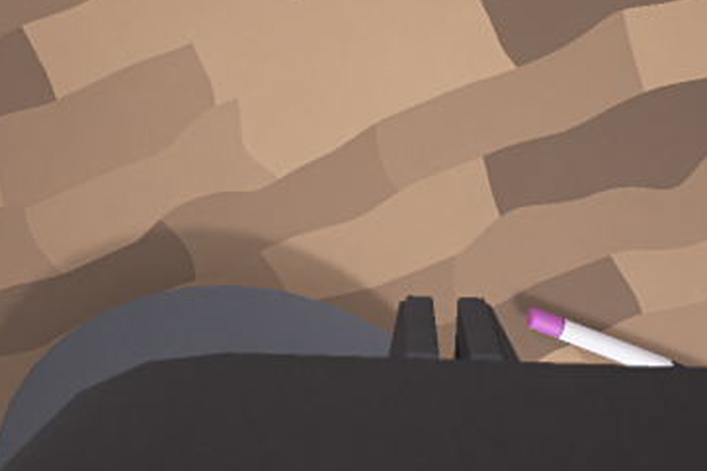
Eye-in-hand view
Q1. Determine if point (129, 294) is positioned left of the end effector. Yes or no?
A1. Yes.

Q2. Distance the end effector must still advance to draw level with point (129, 294) (cm)? Roughly is fine.
A2. 11 cm.

